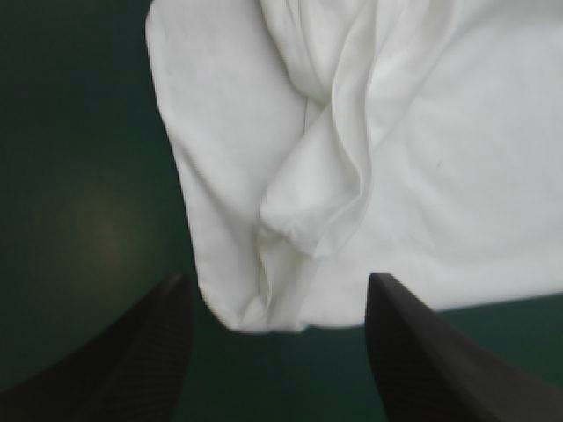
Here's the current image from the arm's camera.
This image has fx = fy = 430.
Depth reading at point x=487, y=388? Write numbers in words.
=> seven centimetres
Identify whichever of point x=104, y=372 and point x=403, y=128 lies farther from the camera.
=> point x=403, y=128
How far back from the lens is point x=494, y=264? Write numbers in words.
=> twenty-six centimetres
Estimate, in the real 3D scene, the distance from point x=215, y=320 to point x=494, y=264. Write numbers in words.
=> seventeen centimetres
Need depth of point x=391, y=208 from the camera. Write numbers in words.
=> twenty-six centimetres
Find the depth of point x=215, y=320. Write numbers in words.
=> twenty-seven centimetres
